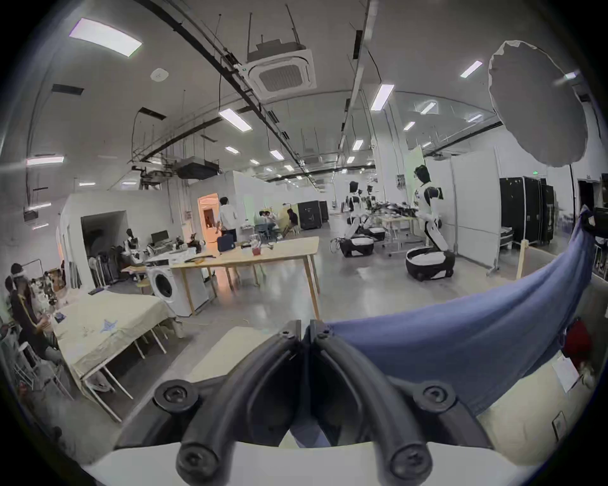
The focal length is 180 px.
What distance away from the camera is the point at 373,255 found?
138.36 inches

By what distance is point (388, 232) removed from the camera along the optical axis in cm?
438.4

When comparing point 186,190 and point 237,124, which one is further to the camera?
point 186,190

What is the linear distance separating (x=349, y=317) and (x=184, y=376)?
1664 millimetres

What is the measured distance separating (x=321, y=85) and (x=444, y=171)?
4.35 metres

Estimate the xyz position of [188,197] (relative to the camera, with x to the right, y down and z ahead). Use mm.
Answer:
(-5008, -2008, 6574)

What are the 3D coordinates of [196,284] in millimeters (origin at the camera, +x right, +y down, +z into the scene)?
(-1513, 579, 2197)

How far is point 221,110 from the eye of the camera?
2.77 m

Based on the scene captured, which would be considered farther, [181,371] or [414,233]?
[414,233]

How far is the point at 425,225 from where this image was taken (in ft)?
6.77

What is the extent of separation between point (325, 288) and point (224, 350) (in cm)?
182.8

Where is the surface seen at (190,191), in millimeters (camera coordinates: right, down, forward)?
(-4935, -2278, 6598)

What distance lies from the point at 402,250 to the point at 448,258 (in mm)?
1450

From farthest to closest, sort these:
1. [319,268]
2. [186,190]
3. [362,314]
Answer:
1. [186,190]
2. [319,268]
3. [362,314]

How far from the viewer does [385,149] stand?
4.82 metres

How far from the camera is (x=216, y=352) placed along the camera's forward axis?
808 millimetres

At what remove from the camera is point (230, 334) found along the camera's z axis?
3.187 ft

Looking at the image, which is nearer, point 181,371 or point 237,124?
point 181,371

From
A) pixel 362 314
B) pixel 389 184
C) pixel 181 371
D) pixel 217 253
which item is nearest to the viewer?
pixel 181 371

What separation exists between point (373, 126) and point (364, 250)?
13.821 feet

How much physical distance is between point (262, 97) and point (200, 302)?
3502 mm

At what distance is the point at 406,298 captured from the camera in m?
1.82

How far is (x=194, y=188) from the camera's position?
258.19 inches
